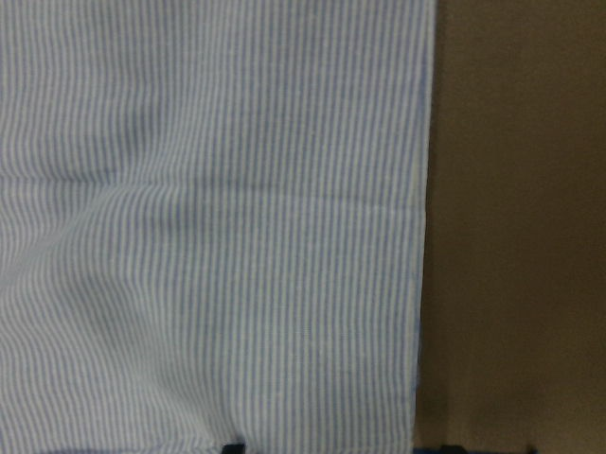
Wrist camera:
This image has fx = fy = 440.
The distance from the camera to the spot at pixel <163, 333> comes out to 14.3cm.
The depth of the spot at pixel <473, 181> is 13.7cm.
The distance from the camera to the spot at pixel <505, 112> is 13.2cm.
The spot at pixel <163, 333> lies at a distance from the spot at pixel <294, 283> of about 4.6cm.
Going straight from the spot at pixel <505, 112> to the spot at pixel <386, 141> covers 3.6cm.
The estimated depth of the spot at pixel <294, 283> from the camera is 14.3cm.
